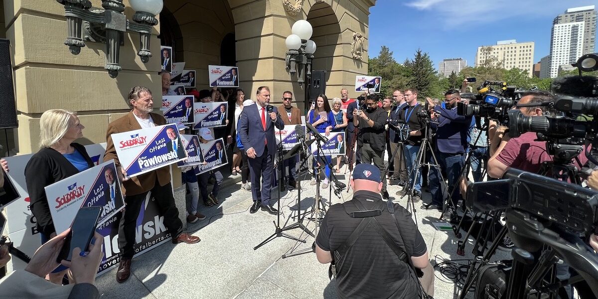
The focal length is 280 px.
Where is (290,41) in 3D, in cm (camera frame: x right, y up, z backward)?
(-21, 278, -728)

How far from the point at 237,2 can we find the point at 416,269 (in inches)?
306

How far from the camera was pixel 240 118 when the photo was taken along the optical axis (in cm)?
508

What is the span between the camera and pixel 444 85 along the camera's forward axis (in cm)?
4919

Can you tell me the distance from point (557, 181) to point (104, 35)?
175 inches

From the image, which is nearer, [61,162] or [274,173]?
[61,162]

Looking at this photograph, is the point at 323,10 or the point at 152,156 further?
the point at 323,10

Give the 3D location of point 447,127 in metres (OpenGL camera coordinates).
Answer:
(2.57, 0.37, -4.90)

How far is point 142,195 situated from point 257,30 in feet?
18.2

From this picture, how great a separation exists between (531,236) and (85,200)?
3283mm

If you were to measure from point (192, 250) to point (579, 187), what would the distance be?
381 centimetres

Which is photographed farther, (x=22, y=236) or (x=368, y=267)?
(x=22, y=236)

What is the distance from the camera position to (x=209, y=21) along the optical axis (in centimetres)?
994

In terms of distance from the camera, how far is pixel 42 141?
2.52 meters

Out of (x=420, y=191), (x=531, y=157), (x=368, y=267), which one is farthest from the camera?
(x=420, y=191)

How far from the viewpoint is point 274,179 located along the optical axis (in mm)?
6023

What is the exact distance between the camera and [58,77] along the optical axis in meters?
3.22

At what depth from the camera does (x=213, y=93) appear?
6.74m

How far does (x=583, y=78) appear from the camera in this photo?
2.15 m

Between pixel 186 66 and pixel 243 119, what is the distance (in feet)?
19.1

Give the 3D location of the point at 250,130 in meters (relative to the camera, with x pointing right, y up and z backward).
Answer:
(-0.86, 0.34, -5.04)

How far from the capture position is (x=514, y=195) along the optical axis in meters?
1.45

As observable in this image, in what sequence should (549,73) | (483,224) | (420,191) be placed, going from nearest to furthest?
(483,224) < (420,191) < (549,73)
